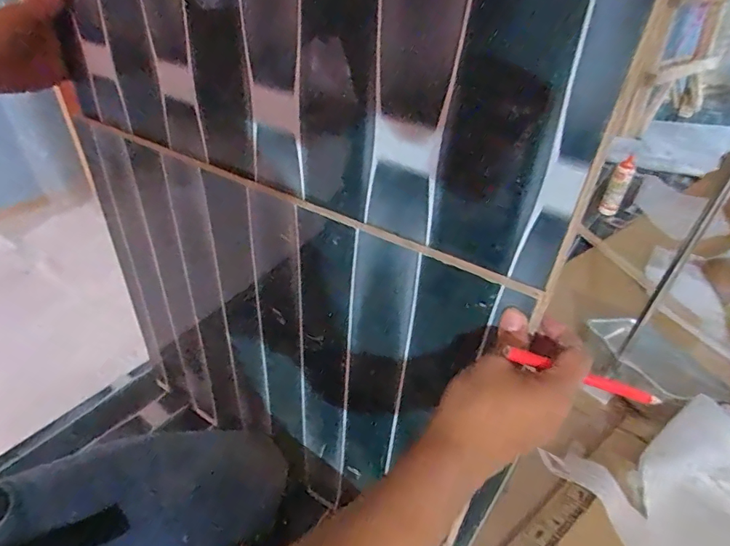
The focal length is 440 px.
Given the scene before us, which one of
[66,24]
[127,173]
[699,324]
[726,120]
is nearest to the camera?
[66,24]

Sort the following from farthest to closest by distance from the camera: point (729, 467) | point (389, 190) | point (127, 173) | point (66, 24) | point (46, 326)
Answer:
1. point (46, 326)
2. point (729, 467)
3. point (127, 173)
4. point (66, 24)
5. point (389, 190)

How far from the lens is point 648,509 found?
69.4cm

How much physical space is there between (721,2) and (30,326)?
8.949 ft

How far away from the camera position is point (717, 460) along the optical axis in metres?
0.732

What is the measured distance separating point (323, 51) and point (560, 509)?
0.736 metres

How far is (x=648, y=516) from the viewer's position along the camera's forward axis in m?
0.689

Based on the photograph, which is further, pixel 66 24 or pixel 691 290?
pixel 691 290

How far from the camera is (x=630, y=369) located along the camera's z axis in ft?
2.753

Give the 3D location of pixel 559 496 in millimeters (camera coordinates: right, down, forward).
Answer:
(317, 366, 722)

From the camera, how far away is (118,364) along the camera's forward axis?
1.281 m

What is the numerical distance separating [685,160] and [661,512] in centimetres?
156.9

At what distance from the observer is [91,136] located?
0.591 m

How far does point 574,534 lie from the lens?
2.202 ft

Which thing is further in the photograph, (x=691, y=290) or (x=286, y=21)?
(x=691, y=290)

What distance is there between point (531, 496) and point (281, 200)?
0.641 metres

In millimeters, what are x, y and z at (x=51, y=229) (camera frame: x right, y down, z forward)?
(-924, -128, 1307)

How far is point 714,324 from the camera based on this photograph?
1.051m

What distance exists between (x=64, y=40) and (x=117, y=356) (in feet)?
3.273

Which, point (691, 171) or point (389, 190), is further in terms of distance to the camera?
point (691, 171)

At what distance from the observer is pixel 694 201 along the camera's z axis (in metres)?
1.572

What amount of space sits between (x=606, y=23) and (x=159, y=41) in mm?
414

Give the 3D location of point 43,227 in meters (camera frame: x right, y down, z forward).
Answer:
(-0.941, -0.133, 1.294)
